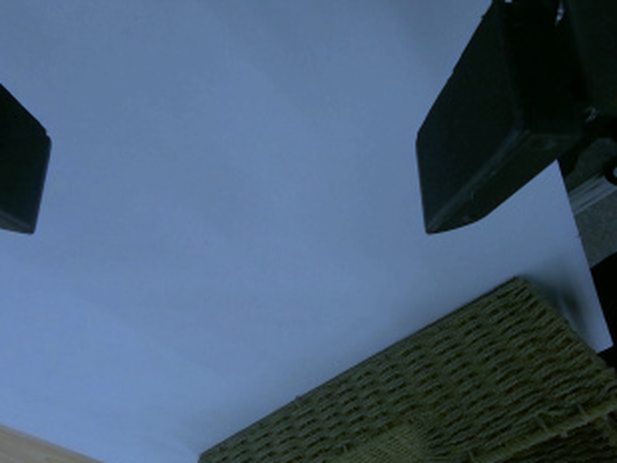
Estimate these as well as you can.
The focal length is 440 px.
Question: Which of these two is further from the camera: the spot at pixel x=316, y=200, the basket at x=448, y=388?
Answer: the basket at x=448, y=388

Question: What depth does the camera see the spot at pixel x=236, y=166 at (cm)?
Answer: about 27.2 cm

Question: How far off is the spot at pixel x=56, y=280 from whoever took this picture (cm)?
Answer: about 28.8 cm

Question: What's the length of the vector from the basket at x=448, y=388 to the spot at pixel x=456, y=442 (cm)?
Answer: about 4.2 cm

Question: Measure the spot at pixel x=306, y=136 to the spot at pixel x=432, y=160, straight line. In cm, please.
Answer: about 19.1 cm

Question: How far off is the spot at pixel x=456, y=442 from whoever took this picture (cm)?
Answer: about 34.0 cm

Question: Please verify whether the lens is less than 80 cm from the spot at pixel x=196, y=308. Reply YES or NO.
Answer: YES

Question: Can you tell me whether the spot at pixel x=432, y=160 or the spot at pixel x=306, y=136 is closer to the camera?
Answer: the spot at pixel x=432, y=160

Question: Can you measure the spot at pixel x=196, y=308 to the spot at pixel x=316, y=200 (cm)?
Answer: about 12.7 cm

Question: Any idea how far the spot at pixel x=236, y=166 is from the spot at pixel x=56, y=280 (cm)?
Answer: about 15.1 cm

